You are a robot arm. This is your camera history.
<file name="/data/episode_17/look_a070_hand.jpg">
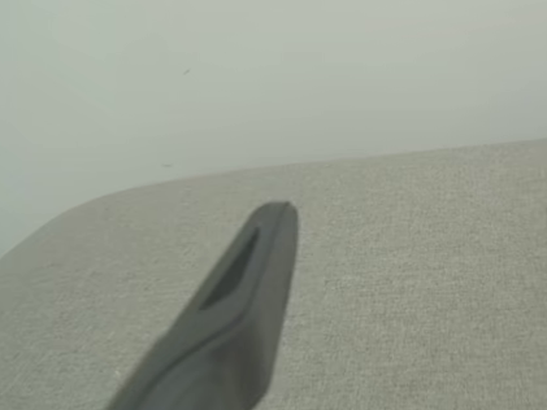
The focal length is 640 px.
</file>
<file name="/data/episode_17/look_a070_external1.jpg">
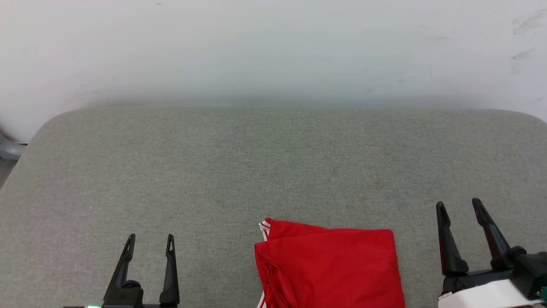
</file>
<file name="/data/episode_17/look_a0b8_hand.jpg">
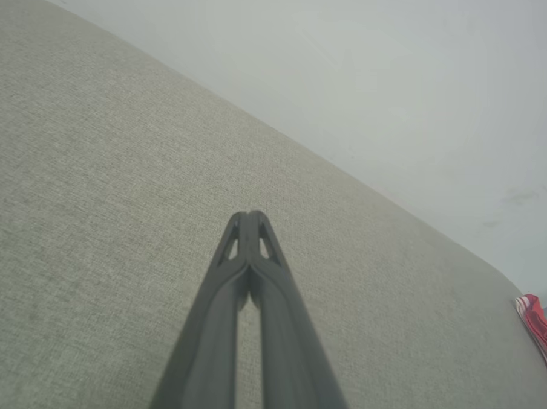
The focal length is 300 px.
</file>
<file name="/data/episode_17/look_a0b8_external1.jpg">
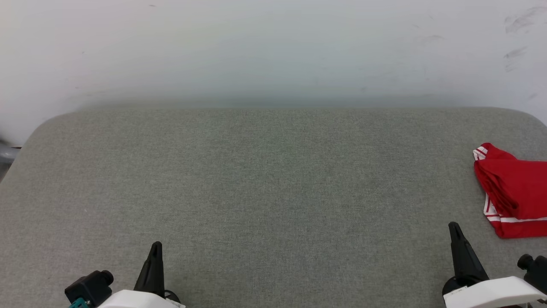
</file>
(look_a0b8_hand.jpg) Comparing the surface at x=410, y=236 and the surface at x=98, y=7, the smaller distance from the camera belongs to the surface at x=410, y=236.
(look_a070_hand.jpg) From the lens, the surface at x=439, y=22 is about 63 centimeters away.
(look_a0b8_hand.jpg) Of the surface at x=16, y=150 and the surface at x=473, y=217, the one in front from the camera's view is the surface at x=16, y=150.
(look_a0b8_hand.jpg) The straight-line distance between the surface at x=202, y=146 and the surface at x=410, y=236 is 32 centimeters.
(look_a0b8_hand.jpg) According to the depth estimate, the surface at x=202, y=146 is 30 centimeters from the camera.
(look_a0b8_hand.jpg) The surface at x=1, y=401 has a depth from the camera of 12 centimeters.
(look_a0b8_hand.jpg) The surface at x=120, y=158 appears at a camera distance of 23 centimeters.
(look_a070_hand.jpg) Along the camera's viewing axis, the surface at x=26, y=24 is 78 centimeters out.
